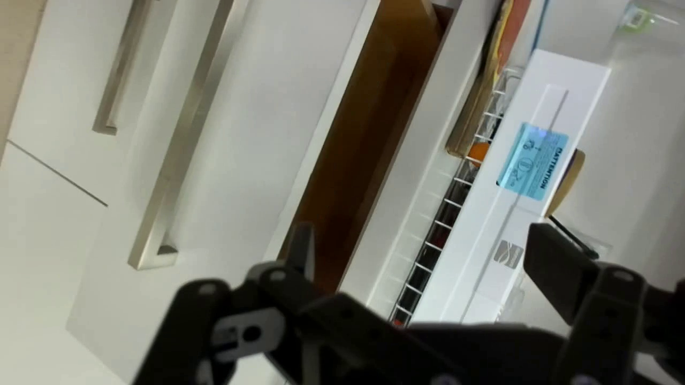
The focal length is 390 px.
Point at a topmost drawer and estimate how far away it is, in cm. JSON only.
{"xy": [100, 35], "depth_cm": 66.8}
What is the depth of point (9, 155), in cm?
76.8
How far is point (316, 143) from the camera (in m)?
0.266
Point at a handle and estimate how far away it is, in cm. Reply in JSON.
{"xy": [153, 254], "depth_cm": 28.0}
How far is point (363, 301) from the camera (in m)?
0.438
